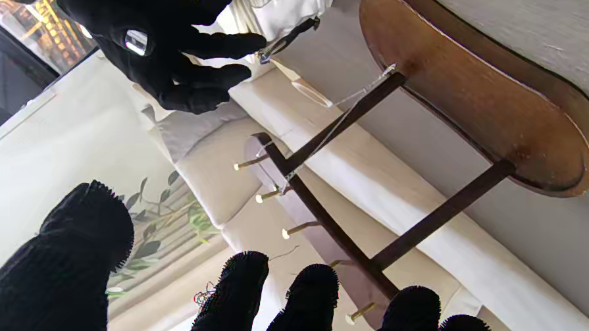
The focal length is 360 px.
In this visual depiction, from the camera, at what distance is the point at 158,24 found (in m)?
0.28

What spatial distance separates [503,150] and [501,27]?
4.88 inches

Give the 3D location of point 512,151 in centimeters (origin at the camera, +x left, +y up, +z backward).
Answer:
(-18.0, 1.1, -32.1)

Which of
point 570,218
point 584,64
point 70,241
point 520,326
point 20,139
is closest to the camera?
point 70,241

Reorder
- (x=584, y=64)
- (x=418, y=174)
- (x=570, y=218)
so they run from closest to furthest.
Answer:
(x=584, y=64)
(x=570, y=218)
(x=418, y=174)

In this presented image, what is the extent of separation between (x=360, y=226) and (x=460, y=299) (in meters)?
0.17

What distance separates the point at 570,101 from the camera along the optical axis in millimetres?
231

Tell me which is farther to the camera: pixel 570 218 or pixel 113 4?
pixel 570 218

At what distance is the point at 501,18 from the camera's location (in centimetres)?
24.2

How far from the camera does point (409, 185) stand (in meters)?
0.56

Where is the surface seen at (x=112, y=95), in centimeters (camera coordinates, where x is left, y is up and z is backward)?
(39.2, 15.0, -74.5)

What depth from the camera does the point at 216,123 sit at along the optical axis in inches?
26.79

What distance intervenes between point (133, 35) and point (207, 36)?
0.07m

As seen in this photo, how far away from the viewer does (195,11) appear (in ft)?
0.97

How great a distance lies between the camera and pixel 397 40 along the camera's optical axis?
13.85 inches

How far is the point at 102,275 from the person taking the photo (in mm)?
66

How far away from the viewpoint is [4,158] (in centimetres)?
73.3

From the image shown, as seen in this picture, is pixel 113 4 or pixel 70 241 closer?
pixel 70 241

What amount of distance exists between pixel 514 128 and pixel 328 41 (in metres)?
0.30

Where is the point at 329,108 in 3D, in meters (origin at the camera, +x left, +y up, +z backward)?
(-0.062, 0.104, -0.682)

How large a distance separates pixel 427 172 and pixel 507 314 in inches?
7.89

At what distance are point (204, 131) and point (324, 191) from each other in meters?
0.25

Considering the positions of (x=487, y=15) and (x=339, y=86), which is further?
(x=339, y=86)
